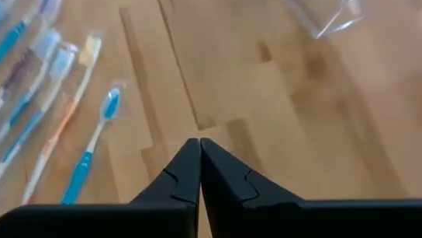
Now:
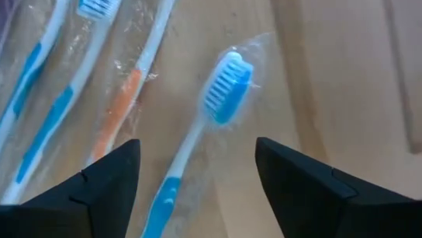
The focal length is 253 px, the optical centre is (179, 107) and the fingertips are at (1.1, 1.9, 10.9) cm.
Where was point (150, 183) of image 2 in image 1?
[76, 159]
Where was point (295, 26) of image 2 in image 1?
[144, 75]
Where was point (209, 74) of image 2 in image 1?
[104, 99]
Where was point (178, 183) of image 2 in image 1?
[90, 155]
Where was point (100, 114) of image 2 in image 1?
[54, 123]
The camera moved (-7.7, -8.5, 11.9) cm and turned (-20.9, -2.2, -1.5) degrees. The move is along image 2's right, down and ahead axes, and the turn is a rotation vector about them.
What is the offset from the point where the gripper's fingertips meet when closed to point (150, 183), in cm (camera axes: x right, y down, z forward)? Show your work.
In image 1: (76, 159)
Lens distortion: small
Without the rotation = (76, 159) rotated by (20.9, 2.2, 1.5) degrees = (88, 63)
Parallax in y = 63 - 183 = -120 px
Pixels from centre = 63 - 107 = -44 px
Depth = (focal length · move down - pixels from centre · move ahead) / parallax = (253 · (-8.5) - (-44) · 11.9) / (-120) = (-2150.5 - (-523.6)) / (-120) = -1626.9 / (-120) = 13.6 cm
Right of the camera = (x - centre x) · depth / focal length = (150 - 179) · 13.6 / 253 = -1.6 cm
Down from the camera = (y - centre y) · depth / focal length = (183 - 107) · 13.6 / 253 = 4.1 cm
From the fingertips = (right, down, depth) - fingertips = (-1.6, 4.1, 13.6) - (1.1, 1.9, 10.9) = (-2.7, 2.2, 2.7) cm
Would closing now pinch that exact spot? no
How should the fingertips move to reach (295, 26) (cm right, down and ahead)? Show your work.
In image 1: (144, 75)
Lens distortion: small
Without the rotation = (144, 75) rotated by (20.9, 2.2, 1.5) degrees = (152, -29)
Parallax in x = 152 - 295 = -143 px
Pixels from centre = 152 - 179 = -27 px
Depth = (focal length · move right - pixels from centre · move ahead) / parallax = (253 · (-7.7) - (-27) · 11.9) / (-143) = (-1948.1 - (-321.3)) / (-143) = -1626.8 / (-143) = 11.4 cm
Right of the camera = (x - centre x) · depth / focal length = (295 - 179) · 11.4 / 253 = 5.2 cm
Down from the camera = (y - centre y) · depth / focal length = (26 - 107) · 11.4 / 253 = -3.6 cm
From the fingertips = (right, down, depth) - fingertips = (5.2, -3.6, 11.4) - (1.1, 1.9, 10.9) = (4.1, -5.5, 0.5) cm
Would closing now pinch that exact spot? no
